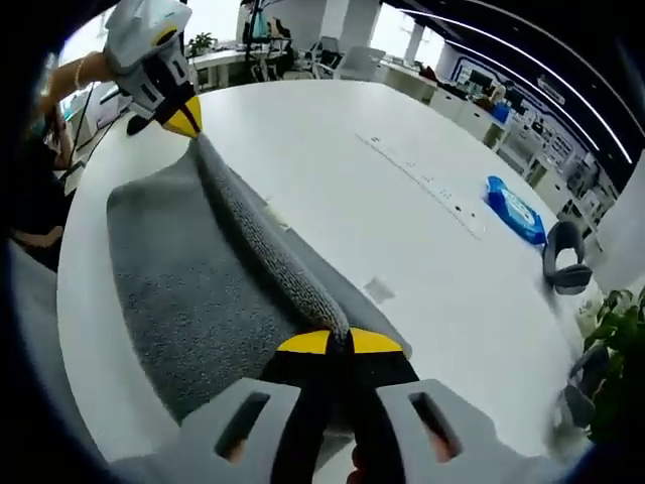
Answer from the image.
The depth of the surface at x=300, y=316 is 14.1 cm.
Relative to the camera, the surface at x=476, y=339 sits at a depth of 16.6 cm.
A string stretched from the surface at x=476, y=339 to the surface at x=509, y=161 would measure 242.9 cm.
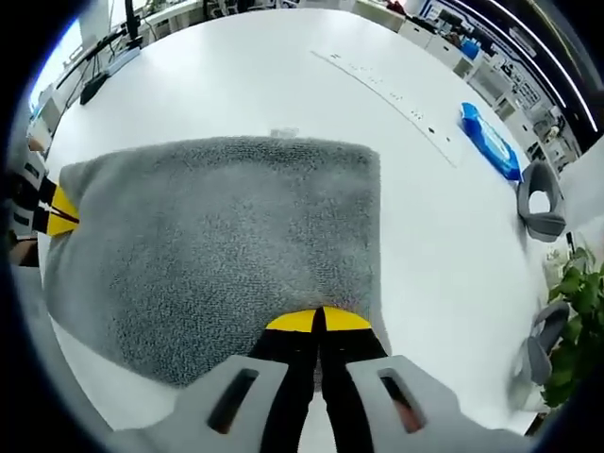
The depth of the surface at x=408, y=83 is 26.6 cm.
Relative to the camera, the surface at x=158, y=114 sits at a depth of 15.2 cm.
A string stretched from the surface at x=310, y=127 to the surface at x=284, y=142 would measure 3.6 cm.
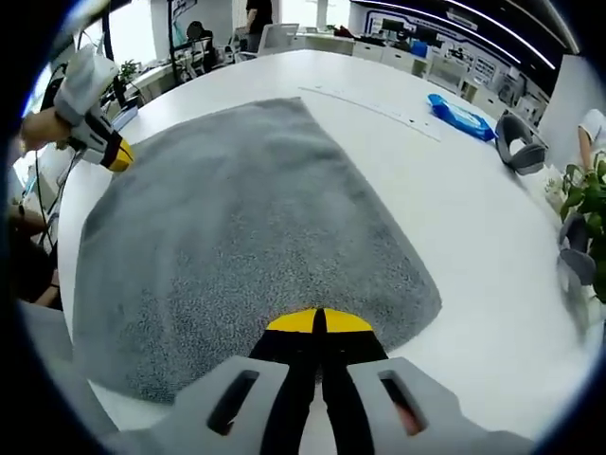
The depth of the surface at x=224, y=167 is 18.5 cm.
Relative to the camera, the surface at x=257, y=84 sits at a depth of 36.0 cm.
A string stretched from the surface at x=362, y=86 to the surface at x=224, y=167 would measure 38.0 cm.
